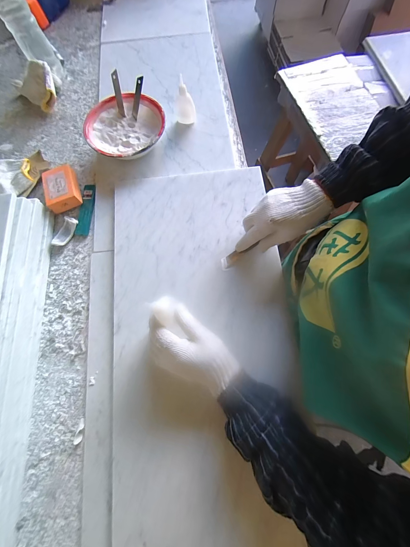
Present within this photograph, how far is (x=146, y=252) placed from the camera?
43.0 centimetres

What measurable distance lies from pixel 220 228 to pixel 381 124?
0.271 metres

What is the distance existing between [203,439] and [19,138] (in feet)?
2.431

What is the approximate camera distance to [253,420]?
11.42 inches

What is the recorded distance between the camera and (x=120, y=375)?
1.251 feet

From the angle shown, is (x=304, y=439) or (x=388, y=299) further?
(x=304, y=439)

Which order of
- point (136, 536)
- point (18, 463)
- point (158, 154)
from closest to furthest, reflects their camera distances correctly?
1. point (136, 536)
2. point (18, 463)
3. point (158, 154)

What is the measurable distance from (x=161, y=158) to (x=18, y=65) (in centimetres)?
53.8

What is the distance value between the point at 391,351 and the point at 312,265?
0.477ft

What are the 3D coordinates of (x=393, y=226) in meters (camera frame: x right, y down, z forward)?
(0.161, -0.041, 0.195)

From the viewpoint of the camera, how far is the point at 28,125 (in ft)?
1.791

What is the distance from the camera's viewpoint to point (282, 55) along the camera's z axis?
141.9 centimetres

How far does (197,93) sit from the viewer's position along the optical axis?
1.763 feet

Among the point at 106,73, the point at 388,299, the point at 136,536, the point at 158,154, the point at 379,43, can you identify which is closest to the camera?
the point at 388,299

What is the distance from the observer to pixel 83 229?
18.13 inches

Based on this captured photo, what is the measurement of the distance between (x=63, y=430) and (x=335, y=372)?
41.5cm

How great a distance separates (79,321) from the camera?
42.5cm

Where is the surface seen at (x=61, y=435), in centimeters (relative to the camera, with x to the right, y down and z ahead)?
(-22.9, 25.5, 38.1)

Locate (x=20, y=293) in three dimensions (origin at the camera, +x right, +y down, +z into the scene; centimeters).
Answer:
(-30.8, 3.3, 38.6)

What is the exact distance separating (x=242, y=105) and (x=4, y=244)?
1.772m

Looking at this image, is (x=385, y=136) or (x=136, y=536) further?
(x=136, y=536)

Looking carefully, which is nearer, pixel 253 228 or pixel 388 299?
pixel 388 299

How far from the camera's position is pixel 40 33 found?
505mm
